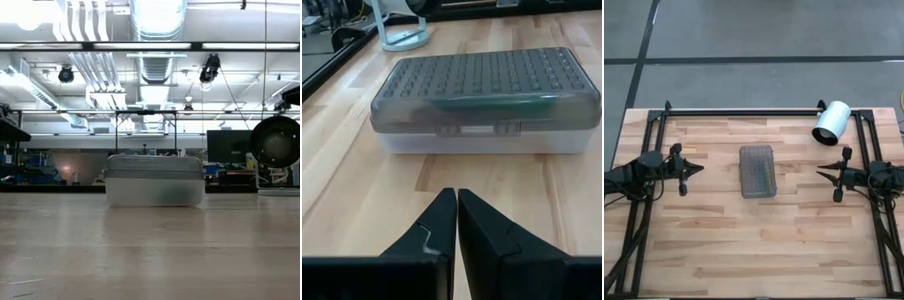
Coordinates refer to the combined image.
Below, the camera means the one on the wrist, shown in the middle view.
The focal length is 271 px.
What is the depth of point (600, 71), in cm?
33.4
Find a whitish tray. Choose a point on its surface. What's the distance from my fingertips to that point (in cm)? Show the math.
Where the fingertips would meet: pixel (456, 200), depth ≈ 11.0 cm
Whitish tray: pixel (486, 143), depth ≈ 24.2 cm
Ahead = object depth - fingertip depth = 24.2 - 11.0 = 13.2 cm
Right of the fingertips ≈ 4.0 cm
Down from the fingertips ≈ -2.7 cm
Distance = √(ahead² + right² + down²) = √(13.2² + 4.0² + (-2.7)²) = 14.1 cm
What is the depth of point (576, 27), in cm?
46.1
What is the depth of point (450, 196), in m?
0.097
